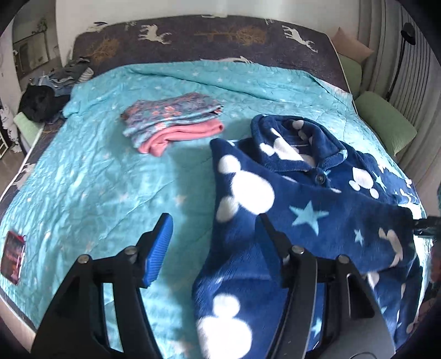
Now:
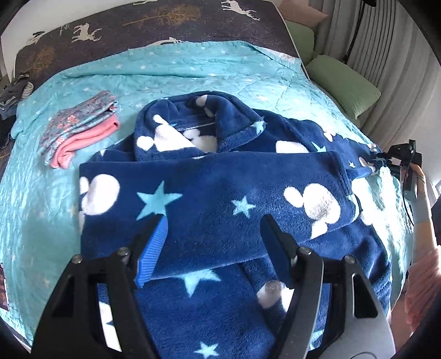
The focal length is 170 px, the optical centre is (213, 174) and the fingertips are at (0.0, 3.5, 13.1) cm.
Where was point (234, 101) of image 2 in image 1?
[324, 130]
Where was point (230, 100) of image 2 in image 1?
[320, 128]
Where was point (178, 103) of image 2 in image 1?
[278, 122]
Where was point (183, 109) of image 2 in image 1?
[282, 128]
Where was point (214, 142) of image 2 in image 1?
[312, 160]
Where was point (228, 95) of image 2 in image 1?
[318, 124]
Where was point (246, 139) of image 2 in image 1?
[337, 162]
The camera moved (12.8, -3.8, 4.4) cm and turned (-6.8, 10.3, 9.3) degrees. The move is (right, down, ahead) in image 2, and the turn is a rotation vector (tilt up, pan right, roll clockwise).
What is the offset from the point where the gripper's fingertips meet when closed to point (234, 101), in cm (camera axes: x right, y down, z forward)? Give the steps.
Same point in image 1: (324, 130)
Lens distortion: too large to triangulate
Depth by eye ≈ 28.1 cm
Right of the camera ≈ 3.8 cm
Down from the camera ≈ -13.0 cm
From the fingertips = (right, down, depth) - fingertips = (3.8, -13.0, 28.1) - (0.0, 3.5, 13.1) = (3.8, -16.5, 15.0) cm
Would closing now pinch that exact spot? no
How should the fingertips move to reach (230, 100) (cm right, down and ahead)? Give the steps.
Same point in image 1: (320, 128)
Lens distortion: too large to triangulate
Depth by eye ≈ 28.5 cm
Right of the camera ≈ 3.0 cm
Down from the camera ≈ -13.5 cm
From the fingertips = (right, down, depth) - fingertips = (3.0, -13.5, 28.5) - (0.0, 3.5, 13.1) = (3.0, -17.0, 15.4) cm
Would closing now pinch that exact spot? no
